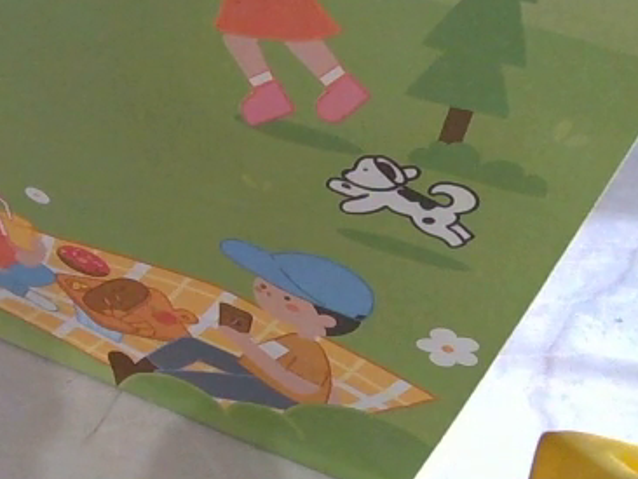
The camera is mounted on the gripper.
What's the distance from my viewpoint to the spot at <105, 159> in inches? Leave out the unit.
5.8

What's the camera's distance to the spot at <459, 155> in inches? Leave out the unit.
4.7

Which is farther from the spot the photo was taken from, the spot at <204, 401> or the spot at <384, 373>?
spot at <204, 401>

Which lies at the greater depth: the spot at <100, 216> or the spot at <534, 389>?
spot at <534, 389>

